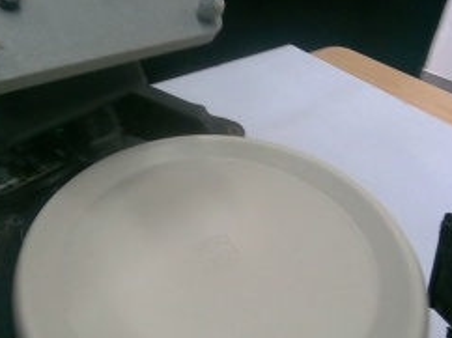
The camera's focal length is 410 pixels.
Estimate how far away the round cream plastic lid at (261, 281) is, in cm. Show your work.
True size ~ 7.4 cm
Endpoints: (15, 281), (423, 281)
Size in the image = 423 - 15 = 408 px
Distance = focal length * true size / size in the image = 410 * 7.4 / 408 = 7.4 cm
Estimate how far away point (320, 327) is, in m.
0.069
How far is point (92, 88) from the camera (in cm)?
11.0
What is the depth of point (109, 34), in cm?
8.3
